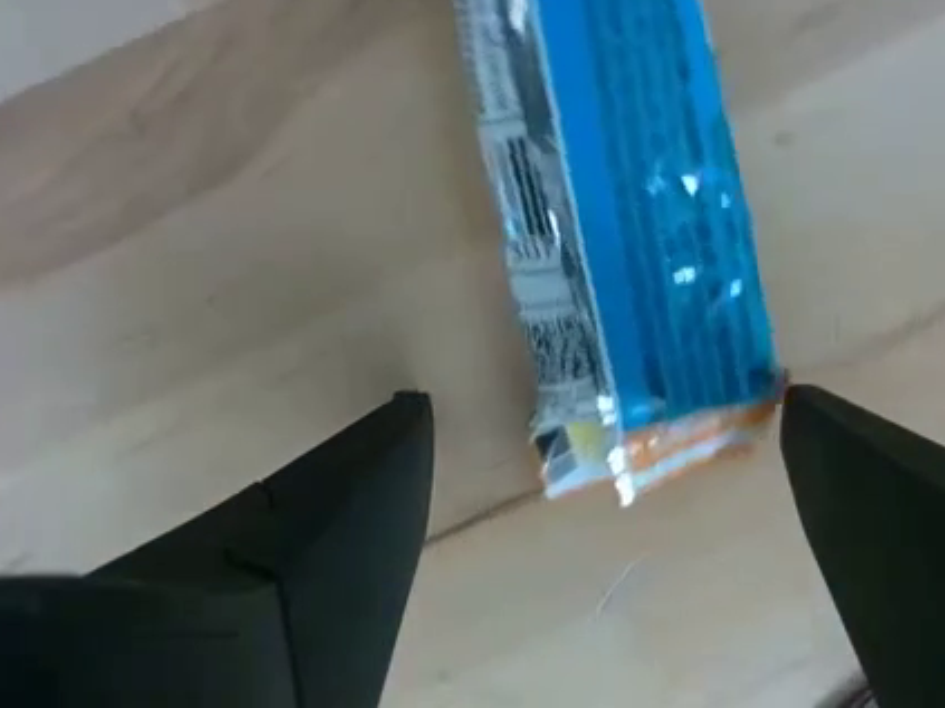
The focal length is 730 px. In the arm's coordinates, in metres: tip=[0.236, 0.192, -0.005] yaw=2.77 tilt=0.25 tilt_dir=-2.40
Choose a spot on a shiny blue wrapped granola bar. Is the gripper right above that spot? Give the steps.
Shiny blue wrapped granola bar: pixel (615, 217)
Spot straight below the gripper: (627, 427)
Gap right in the image: about -0.006 m
Gap up in the image: about 0.032 m
Image right, in the arm's axes = (cos(yaw), sin(yaw)) = (cos(2.77), sin(2.77)) = (-0.932, 0.363)
Image up, in the arm's axes = (-sin(yaw), cos(yaw)) = (-0.363, -0.932)
Move = gap right * image right + gap up * image up = -0.006 * (-0.932, 0.363) + 0.032 * (-0.363, -0.932) = (-0.006, -0.032) m
Target = tip + move = (0.236, 0.192) + (-0.006, -0.032) = (0.230, 0.160) m
Length of the move = sqrt((-0.006)^2 + (-0.032)^2) = 0.033 m
Lined up (within 0.02 m)? 0.033 >= 0.02, so no
